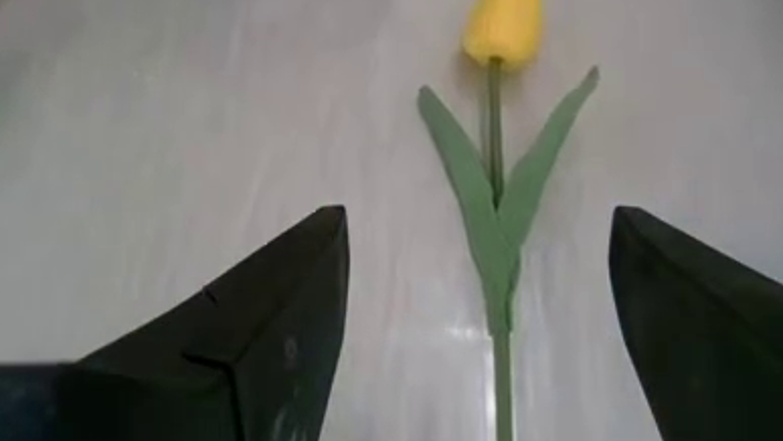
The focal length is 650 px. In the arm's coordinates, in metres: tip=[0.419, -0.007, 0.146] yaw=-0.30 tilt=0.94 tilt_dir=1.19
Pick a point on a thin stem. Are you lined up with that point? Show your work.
Thin stem: pixel (500, 336)
Spot straight below the gripper: (409, 400)
Offset right in the image: about 0.035 m
Offset up in the image: about 0.023 m
Image right, in the arm's axes = (cos(yaw), sin(yaw)) = (cos(-0.30), sin(-0.30)) = (0.955, -0.296)
Image up, in the arm's axes = (-sin(yaw), cos(yaw)) = (0.296, 0.955)
Move = offset right * image right + offset up * image up = 0.035 * (0.955, -0.296) + 0.023 * (0.296, 0.955) = (0.040, 0.012) m
Goal = tip + move = (0.419, -0.007) + (0.040, 0.012) = (0.459, 0.005) m
Distance to move = sqrt(0.040^2 + 0.012^2) = 0.042 m
Lined up (within 0.02 m)? 0.042 >= 0.02, so no
